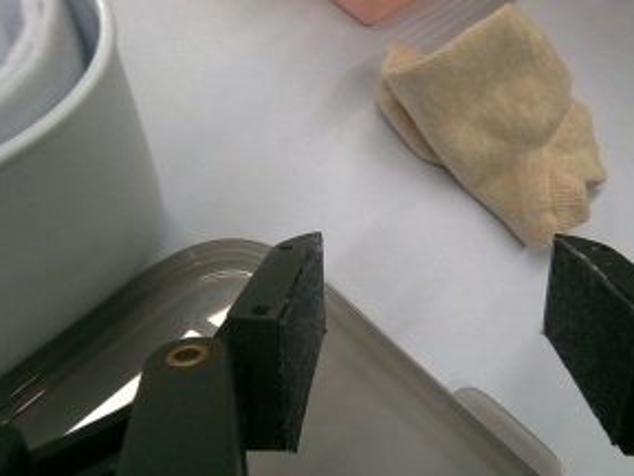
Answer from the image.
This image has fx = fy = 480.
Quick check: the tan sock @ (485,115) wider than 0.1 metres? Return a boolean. False
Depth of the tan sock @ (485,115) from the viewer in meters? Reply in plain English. Its depth is about 0.172 metres.
